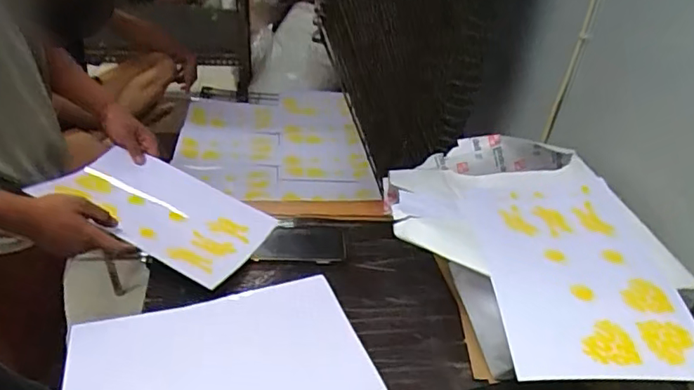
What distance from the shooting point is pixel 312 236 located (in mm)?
941

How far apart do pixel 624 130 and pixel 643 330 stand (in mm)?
456

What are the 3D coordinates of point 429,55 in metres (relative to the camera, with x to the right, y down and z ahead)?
(0.168, -0.286, 1.125)

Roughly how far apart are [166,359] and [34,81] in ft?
1.57

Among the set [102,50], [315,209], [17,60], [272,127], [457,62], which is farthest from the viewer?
[102,50]

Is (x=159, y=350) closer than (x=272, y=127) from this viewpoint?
Yes

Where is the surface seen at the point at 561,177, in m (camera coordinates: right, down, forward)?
(0.344, -0.029, 0.883)

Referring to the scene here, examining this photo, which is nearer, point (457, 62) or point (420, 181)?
point (420, 181)

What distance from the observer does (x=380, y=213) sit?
1009 mm

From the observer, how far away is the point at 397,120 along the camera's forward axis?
140.5 cm

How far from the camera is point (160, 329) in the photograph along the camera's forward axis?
730 mm

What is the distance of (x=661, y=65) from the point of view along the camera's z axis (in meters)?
0.88

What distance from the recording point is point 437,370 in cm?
74.4

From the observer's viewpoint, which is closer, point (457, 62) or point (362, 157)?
point (457, 62)

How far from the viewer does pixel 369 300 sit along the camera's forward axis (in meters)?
0.84

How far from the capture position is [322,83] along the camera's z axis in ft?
7.92

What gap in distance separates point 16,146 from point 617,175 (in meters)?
0.99

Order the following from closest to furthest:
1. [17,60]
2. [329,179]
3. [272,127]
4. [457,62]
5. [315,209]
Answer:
[17,60]
[315,209]
[457,62]
[329,179]
[272,127]

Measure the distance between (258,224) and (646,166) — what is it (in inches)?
26.80

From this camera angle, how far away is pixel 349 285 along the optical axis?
866 mm

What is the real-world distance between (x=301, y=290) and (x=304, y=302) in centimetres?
2.7

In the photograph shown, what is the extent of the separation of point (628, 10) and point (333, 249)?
59.8 centimetres

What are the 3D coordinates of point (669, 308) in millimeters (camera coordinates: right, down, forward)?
(368, 131, 631)
